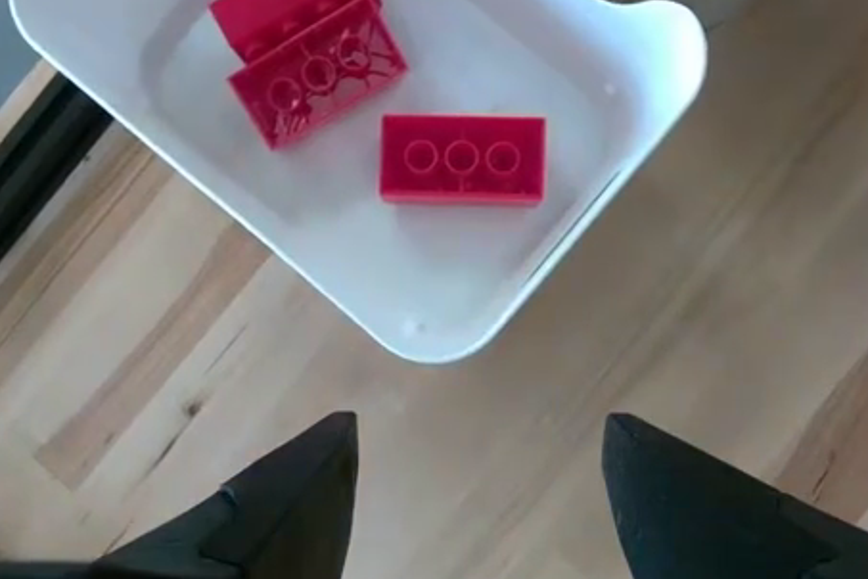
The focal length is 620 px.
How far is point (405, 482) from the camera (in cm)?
26.8
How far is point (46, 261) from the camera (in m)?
0.277
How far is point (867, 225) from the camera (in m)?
0.260
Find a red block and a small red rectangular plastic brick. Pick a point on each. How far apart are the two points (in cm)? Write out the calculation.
Red block: at (464, 160), depth ~ 24.8 cm
Small red rectangular plastic brick: at (265, 27), depth ~ 24.7 cm
Difference across the image ~ 9.6 cm
Depth difference = 24.8 - 24.7 = 0.1 cm
Distance = sqrt(difference across the image**2 + depth difference**2) = sqrt(9.6**2 + 0.1**2) = 9.6 cm
